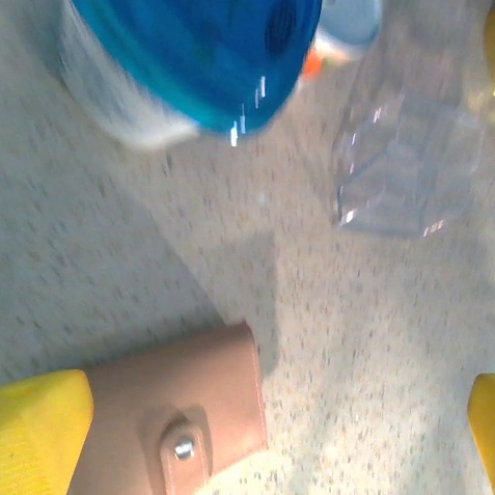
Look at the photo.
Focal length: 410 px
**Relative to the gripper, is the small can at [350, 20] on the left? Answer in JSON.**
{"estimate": false}

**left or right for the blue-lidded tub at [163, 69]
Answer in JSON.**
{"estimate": "left"}

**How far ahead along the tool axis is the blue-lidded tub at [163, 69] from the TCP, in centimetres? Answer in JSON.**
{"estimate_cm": 7}

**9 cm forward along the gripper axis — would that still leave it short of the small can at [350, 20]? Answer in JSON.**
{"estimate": true}

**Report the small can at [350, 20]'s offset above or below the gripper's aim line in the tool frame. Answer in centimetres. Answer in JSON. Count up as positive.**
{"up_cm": 8}

